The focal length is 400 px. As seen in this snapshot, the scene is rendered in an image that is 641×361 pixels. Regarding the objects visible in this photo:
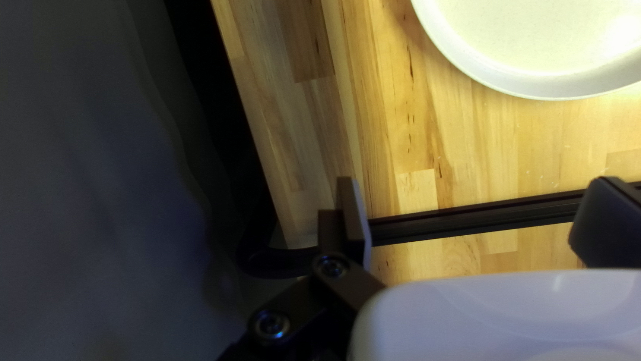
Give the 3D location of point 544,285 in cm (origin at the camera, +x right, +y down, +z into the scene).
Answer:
(4.3, 2.0, 7.8)

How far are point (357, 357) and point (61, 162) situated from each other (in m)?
0.29

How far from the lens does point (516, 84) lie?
30.9 centimetres

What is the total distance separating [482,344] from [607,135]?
348 millimetres

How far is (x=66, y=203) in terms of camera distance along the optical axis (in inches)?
10.93

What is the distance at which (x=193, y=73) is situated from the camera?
0.45 m

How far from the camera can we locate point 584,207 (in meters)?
0.15

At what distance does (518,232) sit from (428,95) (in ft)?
0.54

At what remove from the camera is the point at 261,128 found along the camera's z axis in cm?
35.3

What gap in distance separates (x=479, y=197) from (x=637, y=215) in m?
0.25

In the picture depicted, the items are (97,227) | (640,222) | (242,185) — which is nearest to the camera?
(640,222)

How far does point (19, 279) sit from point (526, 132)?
1.271 feet

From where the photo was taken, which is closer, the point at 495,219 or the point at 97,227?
the point at 97,227

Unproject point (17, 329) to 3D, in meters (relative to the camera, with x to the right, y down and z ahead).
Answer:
(-0.186, 0.092, 0.233)

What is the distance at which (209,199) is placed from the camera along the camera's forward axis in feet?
1.53

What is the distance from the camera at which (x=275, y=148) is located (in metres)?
0.36

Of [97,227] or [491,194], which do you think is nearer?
[97,227]

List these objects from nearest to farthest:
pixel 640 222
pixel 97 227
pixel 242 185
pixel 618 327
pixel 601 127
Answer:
1. pixel 618 327
2. pixel 640 222
3. pixel 97 227
4. pixel 601 127
5. pixel 242 185

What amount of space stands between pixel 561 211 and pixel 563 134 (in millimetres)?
66

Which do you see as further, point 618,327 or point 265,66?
point 265,66

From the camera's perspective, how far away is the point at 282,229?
399mm

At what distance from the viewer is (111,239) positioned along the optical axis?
31.2 cm

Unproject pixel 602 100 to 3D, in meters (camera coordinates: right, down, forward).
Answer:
(0.222, -0.063, 0.326)
